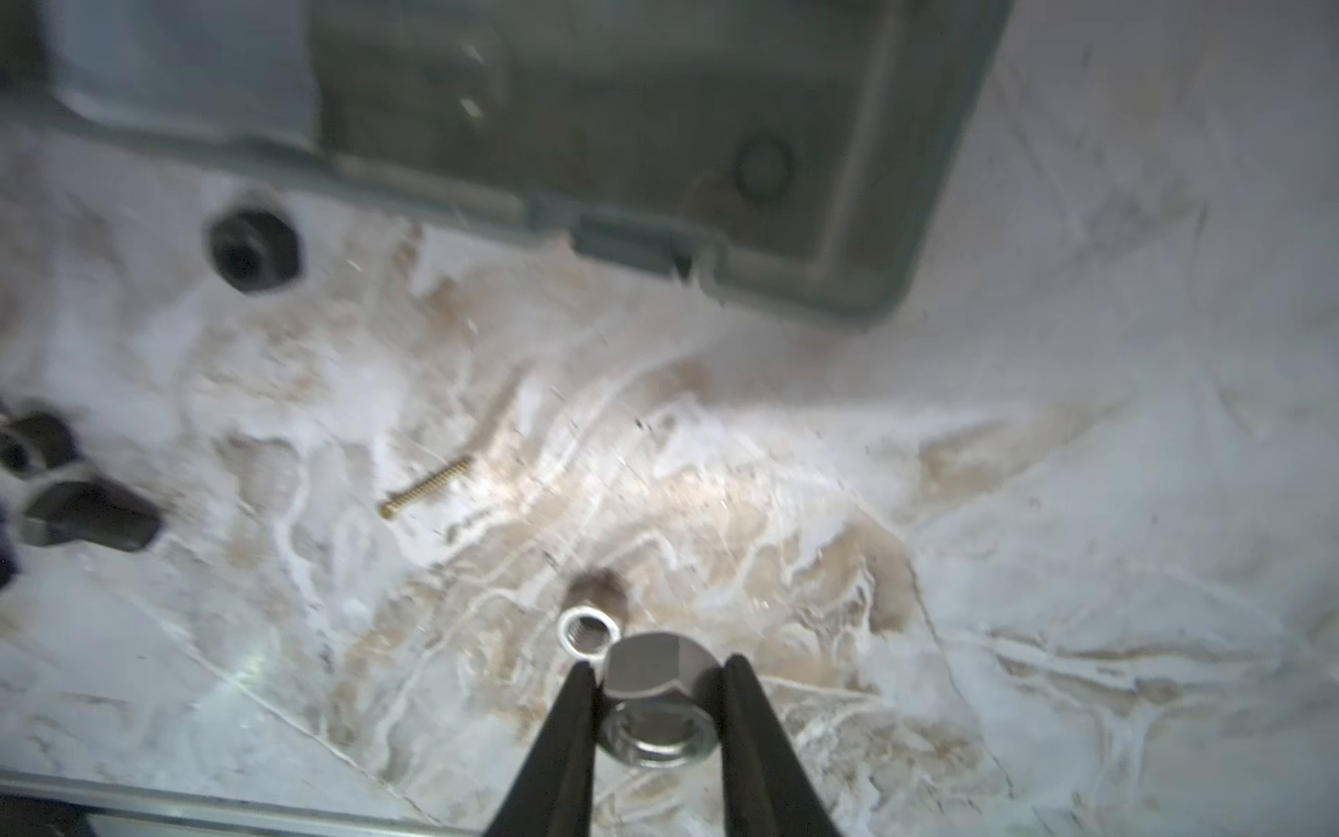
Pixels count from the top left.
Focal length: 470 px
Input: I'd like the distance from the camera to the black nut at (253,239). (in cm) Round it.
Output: I'd say 14 centimetres.
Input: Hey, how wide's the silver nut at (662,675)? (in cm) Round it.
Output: Close to 2 centimetres.
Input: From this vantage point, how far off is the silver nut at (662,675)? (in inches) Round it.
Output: 3 inches.
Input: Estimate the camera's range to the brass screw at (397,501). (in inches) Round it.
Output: I'd say 7 inches.
